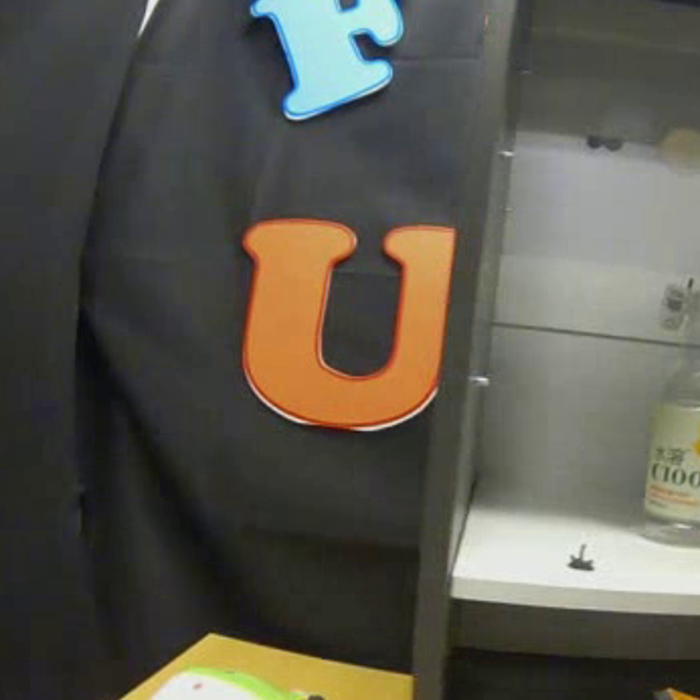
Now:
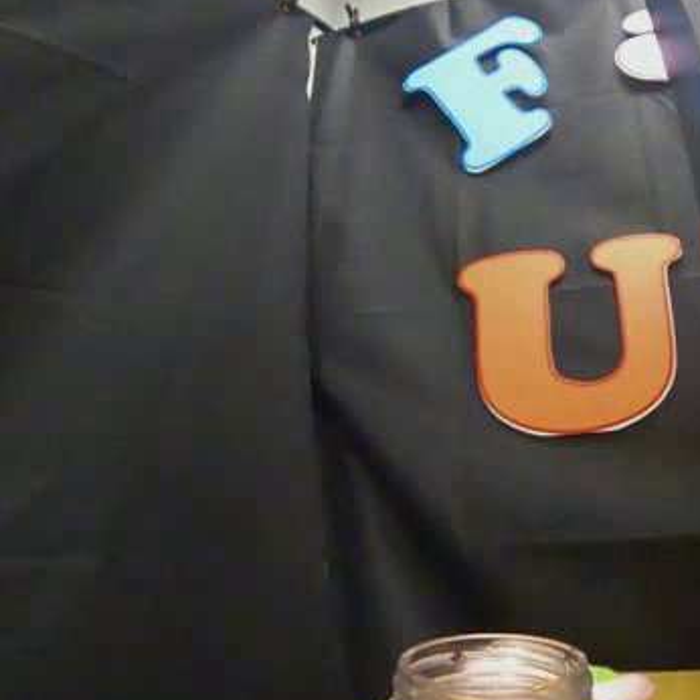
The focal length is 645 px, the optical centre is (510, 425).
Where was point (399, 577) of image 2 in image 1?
[152, 542]
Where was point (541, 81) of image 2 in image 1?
[396, 30]
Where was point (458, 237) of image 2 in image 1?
[256, 189]
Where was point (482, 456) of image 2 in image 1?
[237, 430]
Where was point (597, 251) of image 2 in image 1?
[392, 237]
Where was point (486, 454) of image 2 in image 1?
[241, 429]
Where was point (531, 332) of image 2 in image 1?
[305, 311]
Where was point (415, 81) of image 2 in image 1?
[264, 6]
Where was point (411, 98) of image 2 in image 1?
[254, 24]
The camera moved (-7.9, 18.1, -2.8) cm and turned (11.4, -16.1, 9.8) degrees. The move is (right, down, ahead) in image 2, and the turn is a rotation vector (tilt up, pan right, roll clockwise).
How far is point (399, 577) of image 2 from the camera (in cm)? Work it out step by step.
In image 1: (152, 542)
Lens distortion: too large to triangulate
Depth ≈ 95.3 cm
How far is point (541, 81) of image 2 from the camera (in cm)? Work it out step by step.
In image 1: (396, 30)
Lens distortion: too large to triangulate
Depth ≈ 97.1 cm
